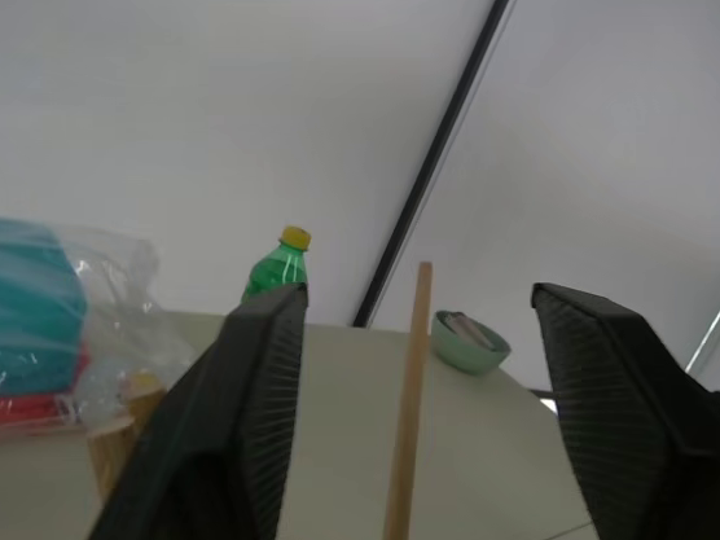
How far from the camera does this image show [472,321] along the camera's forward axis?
84.8 centimetres

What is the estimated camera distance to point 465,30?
35.90 inches

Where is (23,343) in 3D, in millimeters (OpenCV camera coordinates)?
(-226, 50, 349)

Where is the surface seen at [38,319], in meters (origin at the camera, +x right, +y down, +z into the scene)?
(-0.226, 0.035, 0.364)

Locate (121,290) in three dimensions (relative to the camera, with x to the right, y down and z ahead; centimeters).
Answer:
(-20.6, 1.8, 44.8)

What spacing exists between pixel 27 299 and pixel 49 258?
0.178 feet

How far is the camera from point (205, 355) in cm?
7.5

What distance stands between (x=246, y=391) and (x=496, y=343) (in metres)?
0.811

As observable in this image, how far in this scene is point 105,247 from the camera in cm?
47.9

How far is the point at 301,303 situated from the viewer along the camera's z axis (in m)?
0.096

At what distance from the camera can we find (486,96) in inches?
38.79

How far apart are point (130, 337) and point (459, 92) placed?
750 millimetres

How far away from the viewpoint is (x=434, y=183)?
39.99 inches

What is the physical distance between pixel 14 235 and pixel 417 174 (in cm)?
71.1

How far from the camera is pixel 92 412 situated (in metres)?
0.374

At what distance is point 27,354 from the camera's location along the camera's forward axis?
0.349 meters
